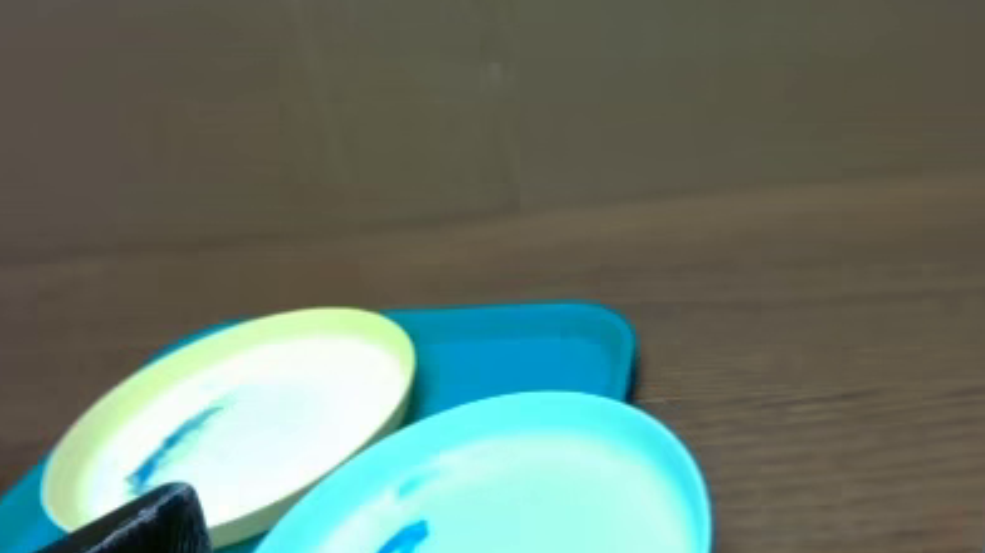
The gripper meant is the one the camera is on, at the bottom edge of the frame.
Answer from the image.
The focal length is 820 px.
How far does the hand need to go straight ahead to be even with the turquoise tray at 496,350 in mm? Tell me briefly.
Answer:
Approx. 320 mm.
does the plate at 239,418 fall within 700 mm of gripper tips
Answer:
Yes
what's the side-to-side gap from the fingers to the turquoise tray at 496,350
In mm, please. Tell me briefly.
Answer:
About 57 mm left, I think.
